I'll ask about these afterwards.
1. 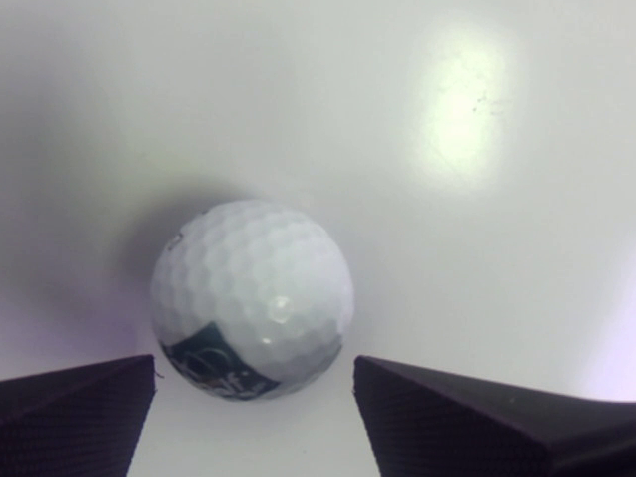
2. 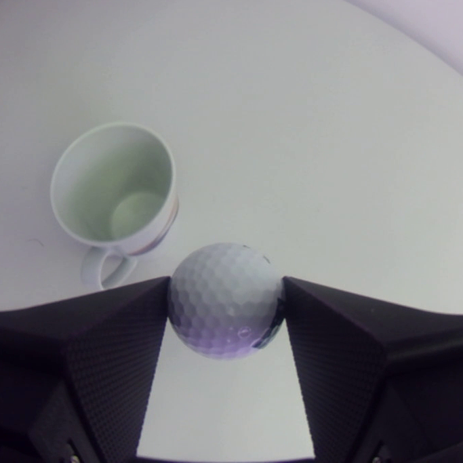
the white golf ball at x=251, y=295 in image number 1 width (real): 4.7 cm
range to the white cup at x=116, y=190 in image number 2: 24.8 cm
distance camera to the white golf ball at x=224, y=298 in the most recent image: 11.8 cm
